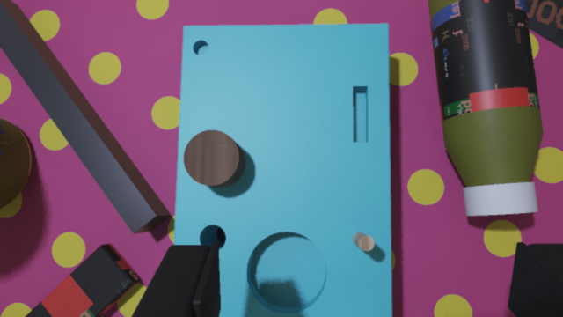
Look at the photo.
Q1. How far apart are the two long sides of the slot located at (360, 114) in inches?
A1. 0.3

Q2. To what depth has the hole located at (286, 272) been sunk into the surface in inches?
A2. 0.5

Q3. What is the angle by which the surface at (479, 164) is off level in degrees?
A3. 47

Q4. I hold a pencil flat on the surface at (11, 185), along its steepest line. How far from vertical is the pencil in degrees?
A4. 0

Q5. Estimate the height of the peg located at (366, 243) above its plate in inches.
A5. 1.0

